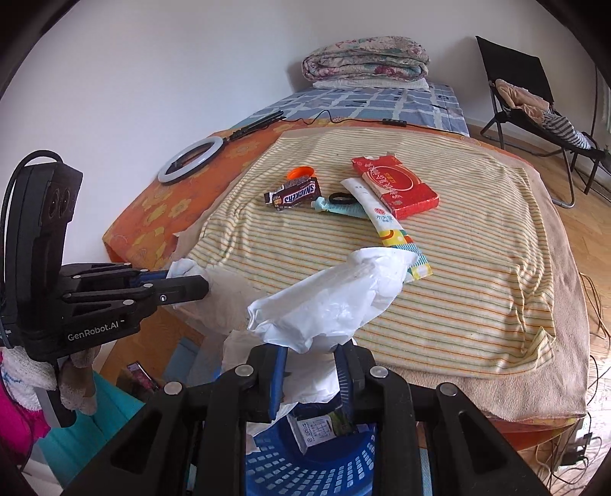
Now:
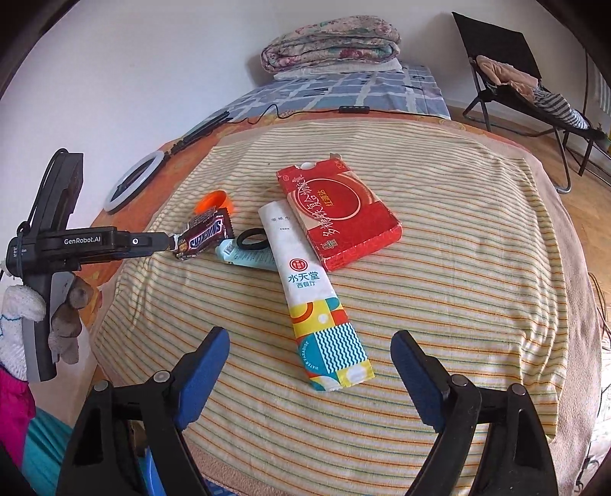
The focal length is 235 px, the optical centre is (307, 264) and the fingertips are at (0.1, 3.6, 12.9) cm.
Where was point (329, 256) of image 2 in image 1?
[398, 208]
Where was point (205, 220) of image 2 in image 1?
[299, 184]
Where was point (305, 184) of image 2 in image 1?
[374, 168]
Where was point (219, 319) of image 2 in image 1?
[320, 245]
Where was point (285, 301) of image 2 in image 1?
[374, 230]
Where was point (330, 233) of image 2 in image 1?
[396, 197]
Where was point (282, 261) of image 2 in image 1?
[369, 208]
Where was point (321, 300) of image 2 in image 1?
[397, 230]
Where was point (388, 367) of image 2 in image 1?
[439, 271]
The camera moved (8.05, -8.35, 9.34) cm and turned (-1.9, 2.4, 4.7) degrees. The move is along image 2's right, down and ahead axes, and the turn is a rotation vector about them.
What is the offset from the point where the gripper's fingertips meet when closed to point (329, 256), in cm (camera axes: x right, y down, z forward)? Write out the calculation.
Match in image 1: (398, 208)
Lens distortion: too large to triangulate
Estimated depth: about 18.6 cm
Right of the camera = (x - centre x) * depth / focal length = (329 - 307) * 18.6 / 235 = 1.7 cm
Down from the camera = (y - centre y) * depth / focal length = (256 - 264) * 18.6 / 235 = -0.6 cm
Offset = (right, down, depth) - fingertips = (1.7, -0.6, 18.6) - (0.1, 3.6, 12.9) = (1.6, -4.2, 5.7) cm
Between the fingers? no
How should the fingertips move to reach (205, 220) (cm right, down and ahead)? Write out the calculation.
Match in image 1: (299, 184)
Lens distortion: too large to triangulate
Estimated depth: about 25.0 cm
Right of the camera: about -11.8 cm
Down from the camera: about -5.1 cm
Offset = (right, down, depth) - fingertips = (-11.8, -5.1, 25.0) - (0.1, 3.6, 12.9) = (-11.9, -8.7, 12.1) cm
Between the fingers? no
